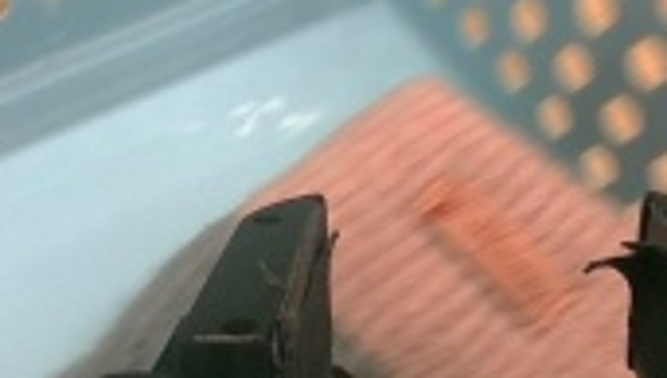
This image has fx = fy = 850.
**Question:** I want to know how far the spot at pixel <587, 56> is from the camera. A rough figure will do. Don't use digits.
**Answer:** sixteen centimetres

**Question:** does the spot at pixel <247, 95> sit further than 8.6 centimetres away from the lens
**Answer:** yep

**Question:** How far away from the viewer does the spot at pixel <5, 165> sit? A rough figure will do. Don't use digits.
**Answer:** twenty centimetres

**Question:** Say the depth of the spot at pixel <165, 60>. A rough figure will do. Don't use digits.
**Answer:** twenty-two centimetres

